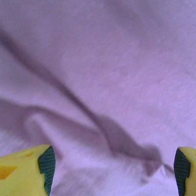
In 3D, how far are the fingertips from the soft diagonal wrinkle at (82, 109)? 64 mm
